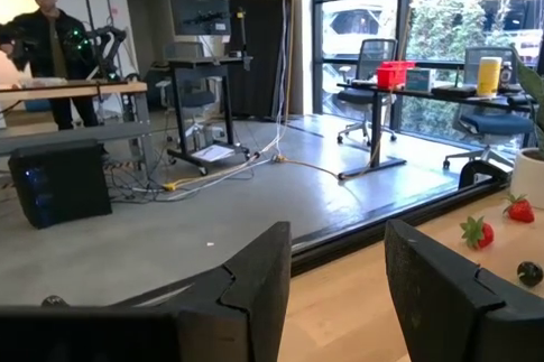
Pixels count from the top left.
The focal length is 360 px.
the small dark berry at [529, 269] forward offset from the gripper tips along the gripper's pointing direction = 235 millimeters
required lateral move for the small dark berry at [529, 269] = right
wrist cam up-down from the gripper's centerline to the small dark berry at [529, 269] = down by 171 millimeters
